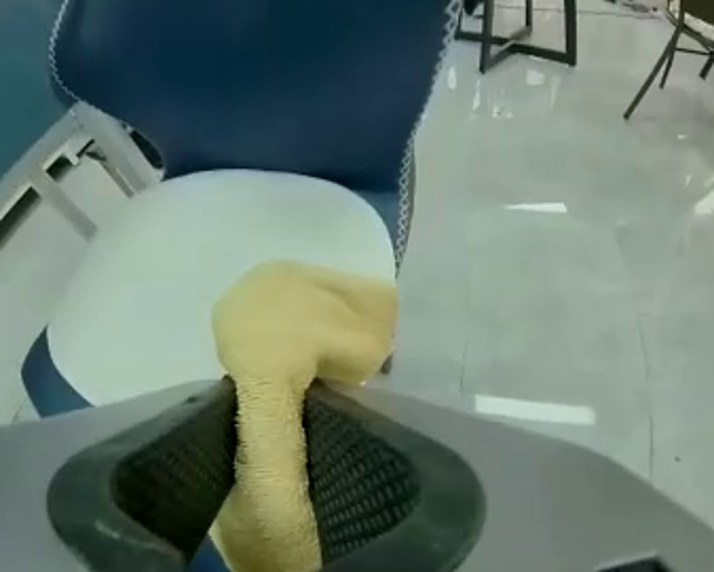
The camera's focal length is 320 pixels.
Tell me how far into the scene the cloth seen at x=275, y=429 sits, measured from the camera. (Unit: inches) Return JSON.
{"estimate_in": 3.9}
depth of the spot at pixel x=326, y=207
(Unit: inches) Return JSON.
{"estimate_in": 12.5}
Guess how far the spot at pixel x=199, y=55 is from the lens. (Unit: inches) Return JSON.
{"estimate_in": 9.1}
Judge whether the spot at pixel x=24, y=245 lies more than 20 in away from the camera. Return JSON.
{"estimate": true}
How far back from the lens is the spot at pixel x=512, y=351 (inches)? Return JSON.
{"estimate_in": 27.1}
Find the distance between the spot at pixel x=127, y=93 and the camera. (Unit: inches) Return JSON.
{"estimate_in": 11.0}
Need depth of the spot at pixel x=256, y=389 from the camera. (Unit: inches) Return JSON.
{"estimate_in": 3.9}
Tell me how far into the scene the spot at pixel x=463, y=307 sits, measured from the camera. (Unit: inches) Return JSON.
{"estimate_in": 29.5}
